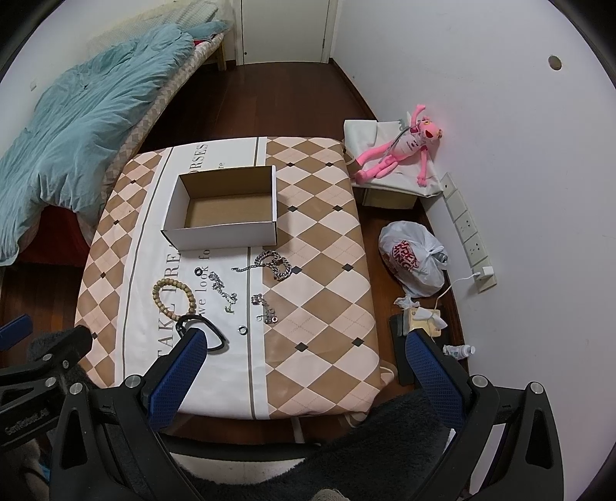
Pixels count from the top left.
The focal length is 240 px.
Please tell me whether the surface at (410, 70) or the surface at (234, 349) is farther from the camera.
The surface at (410, 70).
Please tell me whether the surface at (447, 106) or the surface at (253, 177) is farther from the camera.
The surface at (447, 106).
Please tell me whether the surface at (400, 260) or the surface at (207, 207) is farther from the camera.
The surface at (400, 260).
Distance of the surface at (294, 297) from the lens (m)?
It's 0.356 m away.
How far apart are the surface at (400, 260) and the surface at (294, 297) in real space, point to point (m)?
I'd say 0.494 m.
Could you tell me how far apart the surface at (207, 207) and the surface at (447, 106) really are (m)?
About 0.860 m.
